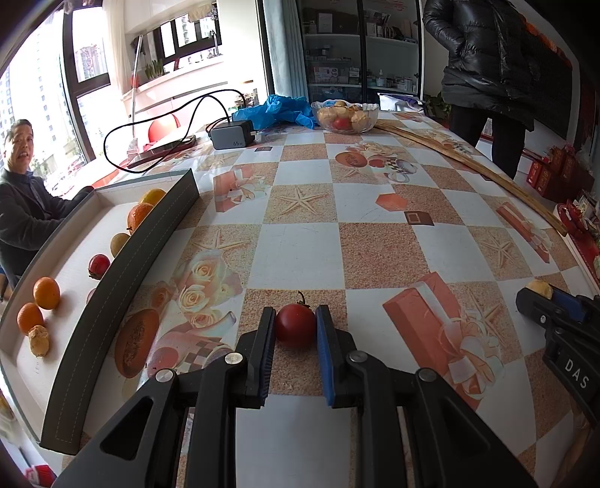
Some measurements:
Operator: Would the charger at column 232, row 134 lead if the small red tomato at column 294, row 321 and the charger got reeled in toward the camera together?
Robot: no
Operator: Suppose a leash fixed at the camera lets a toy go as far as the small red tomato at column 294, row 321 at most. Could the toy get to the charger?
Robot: no
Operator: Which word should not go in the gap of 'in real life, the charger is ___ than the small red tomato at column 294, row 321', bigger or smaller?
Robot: smaller
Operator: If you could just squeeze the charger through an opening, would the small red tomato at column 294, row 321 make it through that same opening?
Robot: yes
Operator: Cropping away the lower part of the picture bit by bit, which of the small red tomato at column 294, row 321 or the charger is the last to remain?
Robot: the charger
